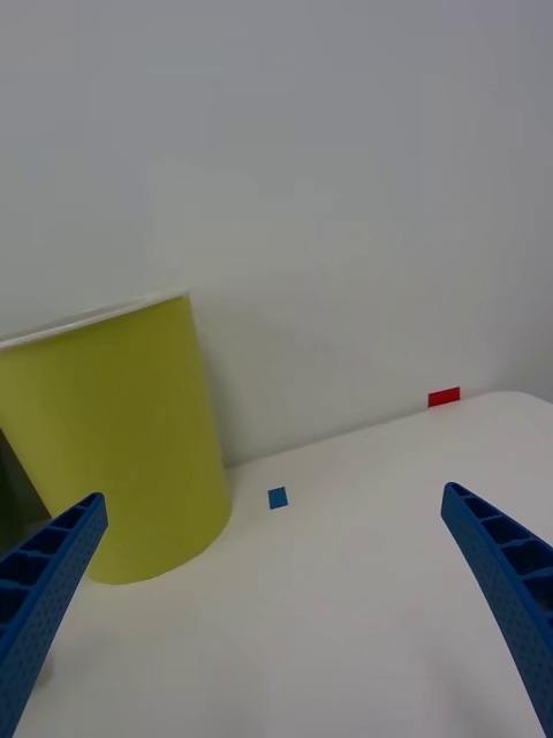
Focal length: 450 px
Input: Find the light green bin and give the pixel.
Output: [115, 450]
